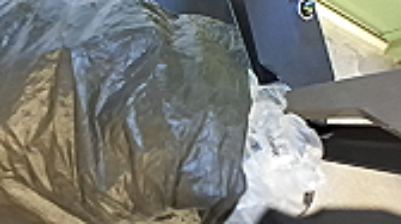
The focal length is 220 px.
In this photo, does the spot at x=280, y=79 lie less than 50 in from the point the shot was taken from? Yes.
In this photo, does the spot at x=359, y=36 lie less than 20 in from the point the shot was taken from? No.
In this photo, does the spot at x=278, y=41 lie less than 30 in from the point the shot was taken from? Yes.
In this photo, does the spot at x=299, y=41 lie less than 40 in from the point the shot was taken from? Yes.
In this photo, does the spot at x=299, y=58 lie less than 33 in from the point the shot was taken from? Yes.
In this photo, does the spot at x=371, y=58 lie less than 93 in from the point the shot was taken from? Yes.
